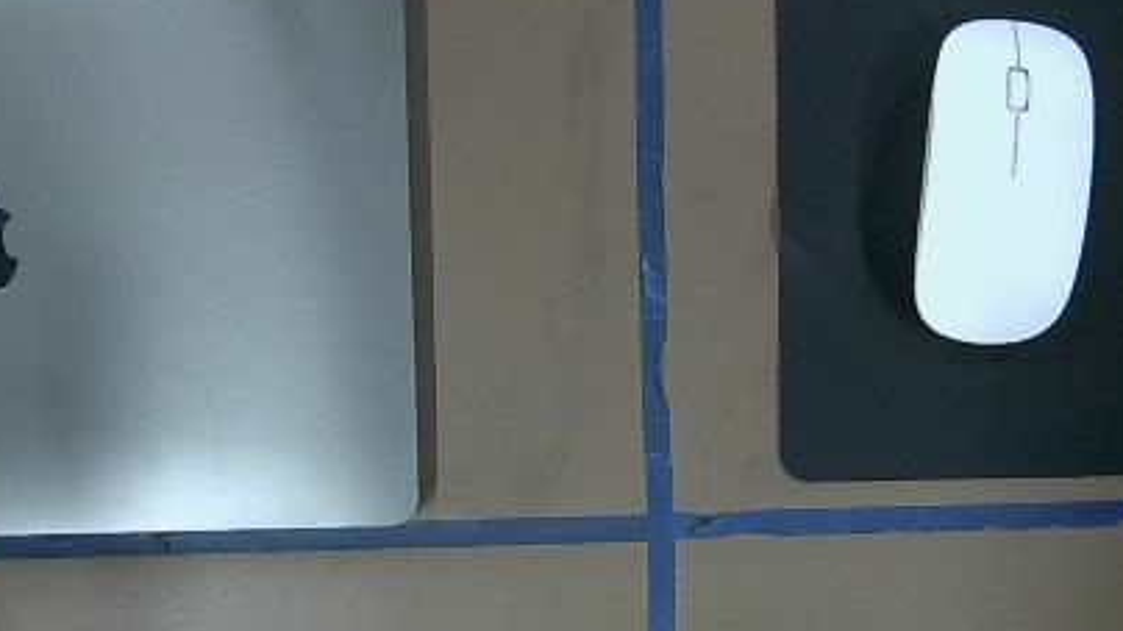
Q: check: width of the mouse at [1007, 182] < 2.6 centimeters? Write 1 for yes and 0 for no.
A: 0
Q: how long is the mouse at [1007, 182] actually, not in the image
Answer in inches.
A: 4.3 inches
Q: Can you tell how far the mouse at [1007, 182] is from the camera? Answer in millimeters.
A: 447 millimeters
